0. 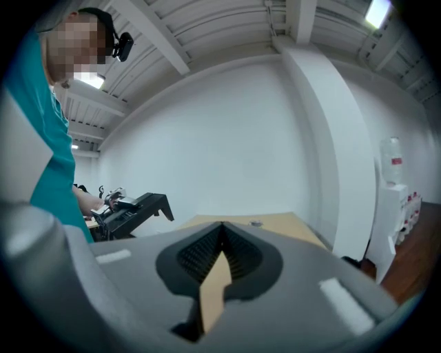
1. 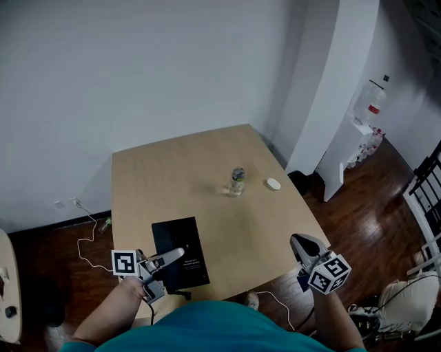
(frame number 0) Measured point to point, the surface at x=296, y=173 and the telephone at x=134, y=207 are 108.7 cm apart.
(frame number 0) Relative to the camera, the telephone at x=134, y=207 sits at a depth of 28.2 cm.
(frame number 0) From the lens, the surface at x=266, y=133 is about 88.9 cm away.
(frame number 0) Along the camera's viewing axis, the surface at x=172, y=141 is 120.4 cm out.
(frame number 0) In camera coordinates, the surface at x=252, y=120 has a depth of 92.7 cm.
